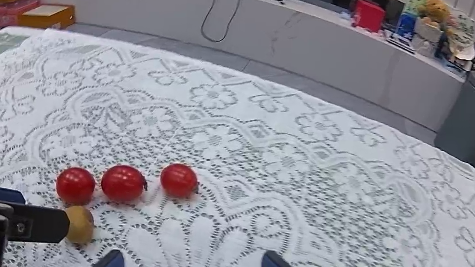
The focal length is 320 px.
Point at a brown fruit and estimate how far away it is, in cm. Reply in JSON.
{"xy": [82, 224], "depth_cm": 21.9}
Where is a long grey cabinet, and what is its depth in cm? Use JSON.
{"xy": [285, 25], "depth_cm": 126.8}
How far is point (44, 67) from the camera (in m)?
0.42
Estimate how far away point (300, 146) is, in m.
0.34
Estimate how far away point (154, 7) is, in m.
1.44
